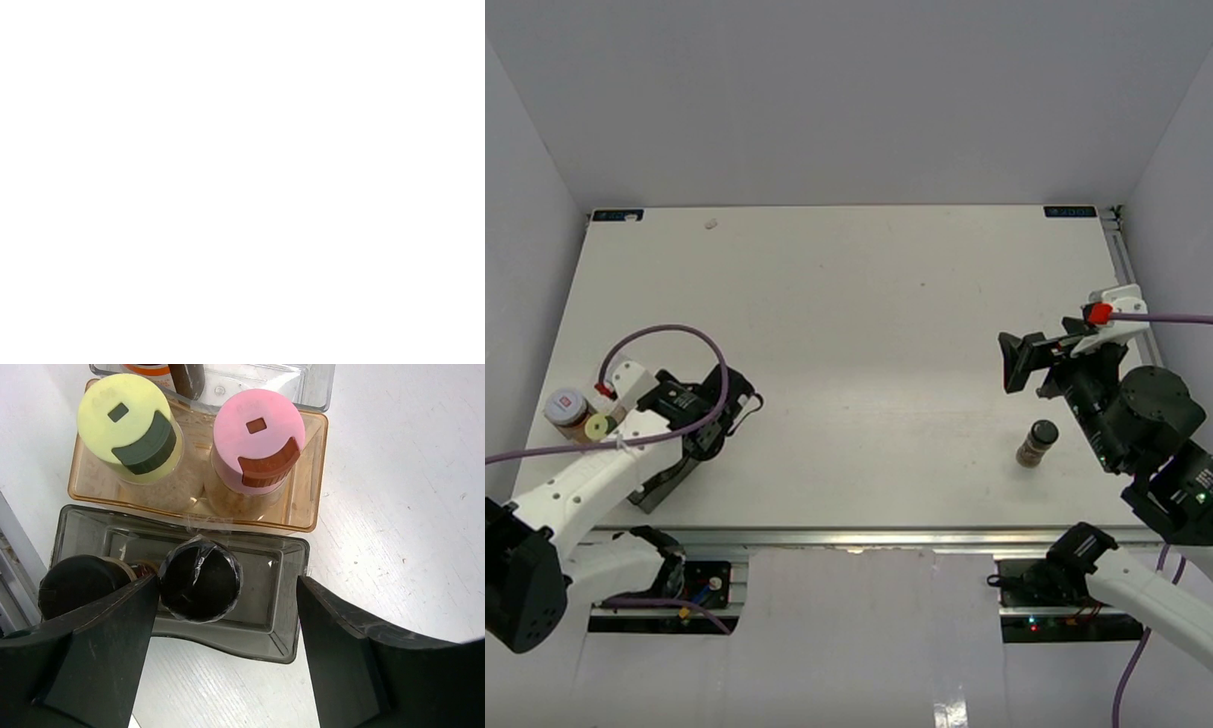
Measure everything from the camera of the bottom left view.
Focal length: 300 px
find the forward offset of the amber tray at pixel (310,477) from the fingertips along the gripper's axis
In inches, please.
3.0 in

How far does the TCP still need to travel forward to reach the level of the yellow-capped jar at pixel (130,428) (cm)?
5.5 cm

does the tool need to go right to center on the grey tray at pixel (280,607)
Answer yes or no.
Yes

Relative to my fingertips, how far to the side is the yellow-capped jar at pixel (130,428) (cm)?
Left: 4.7 cm

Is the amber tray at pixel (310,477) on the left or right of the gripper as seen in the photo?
Right

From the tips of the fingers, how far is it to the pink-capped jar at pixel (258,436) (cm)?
7.4 cm

